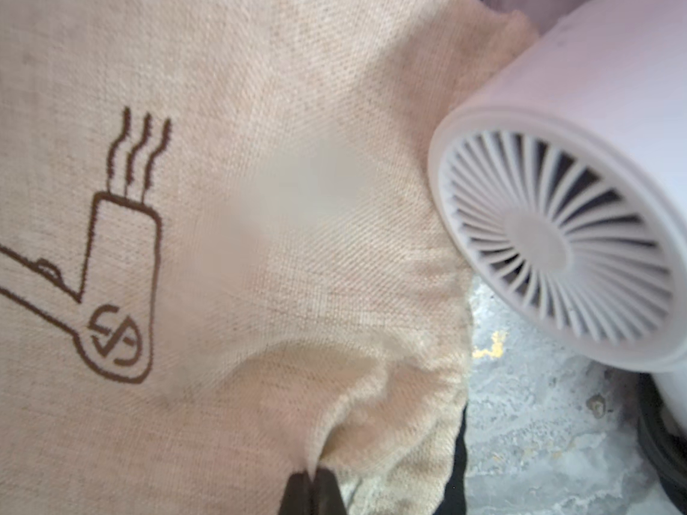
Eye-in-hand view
Query: Compare the depth of the white dryer at pixel x=647, y=157 and the beige pouch at pixel x=53, y=157; which is closer to the camera?
Result: The white dryer.
Query: What is the true 3D distance from the beige pouch at pixel x=53, y=157 to the spot at x=129, y=293?
Result: 0.039 meters.
Query: Find the depth of the spot at x=234, y=59.
Result: 0.102 meters.
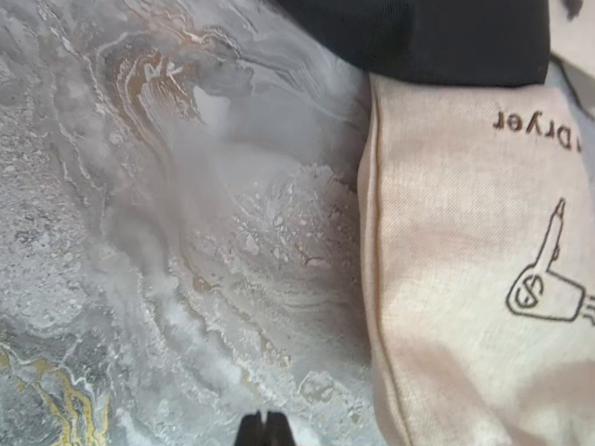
Query: Compare the depth of the spot at x=368, y=71 and the spot at x=192, y=325; which is closer to the camera?
Result: The spot at x=192, y=325.
Query: What is the true 3D distance from the spot at x=27, y=161 to the spot at x=561, y=233?
Result: 0.272 meters.
Query: Find the depth of the spot at x=467, y=344.
Result: 0.207 meters.
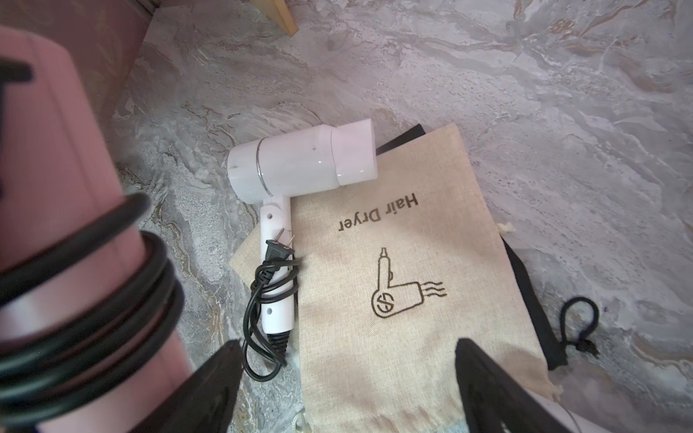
Query: What is the true 3D distance from the black pouch at pixel x=526, y=287 to the white hair dryer at pixel x=300, y=164?
Result: 0.224 meters.
Query: Find the depth of the white hair dryer at pixel x=300, y=164.
Result: 0.245 meters.
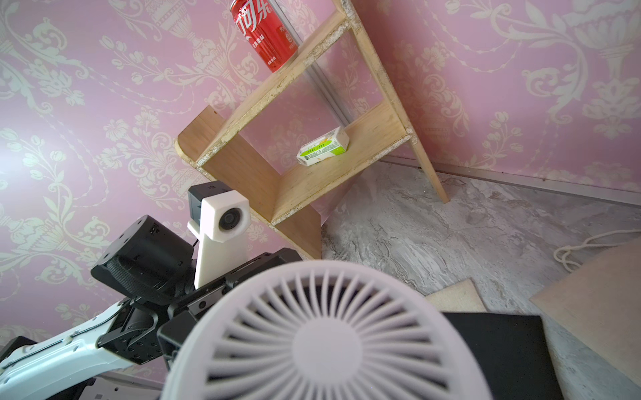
Query: What is the true 3D distance from the spot at x=388, y=45 to the spot at x=346, y=171?
Result: 0.259 meters.
Query: Find the depth of the spot at x=186, y=130.
Result: 0.482 meters.
